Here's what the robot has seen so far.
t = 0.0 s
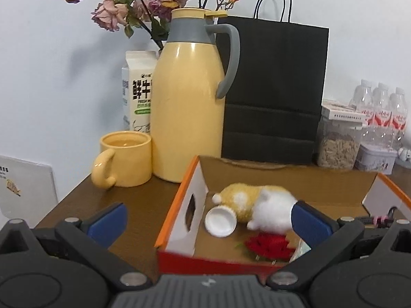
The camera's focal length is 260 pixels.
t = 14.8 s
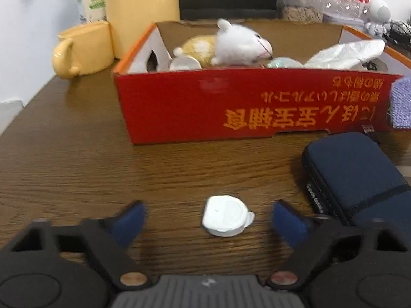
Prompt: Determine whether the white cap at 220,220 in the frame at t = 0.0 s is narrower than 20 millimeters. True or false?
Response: False.

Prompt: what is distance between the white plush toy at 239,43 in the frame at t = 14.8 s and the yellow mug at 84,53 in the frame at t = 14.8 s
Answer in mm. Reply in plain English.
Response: Roughly 274 millimeters.

